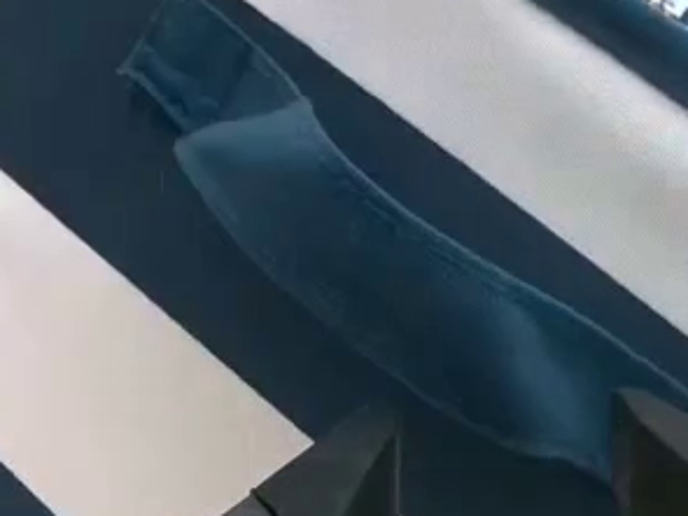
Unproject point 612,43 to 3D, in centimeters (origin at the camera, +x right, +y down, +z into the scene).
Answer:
(4.7, -3.7, 12.9)

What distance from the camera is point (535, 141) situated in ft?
0.445

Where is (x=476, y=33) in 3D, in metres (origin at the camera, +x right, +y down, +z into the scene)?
(0.025, -0.041, 0.139)

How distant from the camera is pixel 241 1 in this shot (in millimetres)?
161

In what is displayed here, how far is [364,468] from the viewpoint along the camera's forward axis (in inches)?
3.12

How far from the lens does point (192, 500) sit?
7.00 inches

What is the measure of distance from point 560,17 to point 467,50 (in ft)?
0.058

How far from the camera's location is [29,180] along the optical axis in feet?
0.626

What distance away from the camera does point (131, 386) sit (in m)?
0.183

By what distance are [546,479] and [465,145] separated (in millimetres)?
65

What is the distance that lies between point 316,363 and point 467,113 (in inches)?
2.38

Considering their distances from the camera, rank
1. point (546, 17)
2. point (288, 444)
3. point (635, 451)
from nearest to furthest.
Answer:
1. point (635, 451)
2. point (546, 17)
3. point (288, 444)

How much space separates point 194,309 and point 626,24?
0.350 ft

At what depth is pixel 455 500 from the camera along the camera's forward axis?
14.6 cm

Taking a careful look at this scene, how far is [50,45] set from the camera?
185mm

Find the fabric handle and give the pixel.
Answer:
[378,267]

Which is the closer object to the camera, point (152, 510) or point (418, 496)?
point (418, 496)
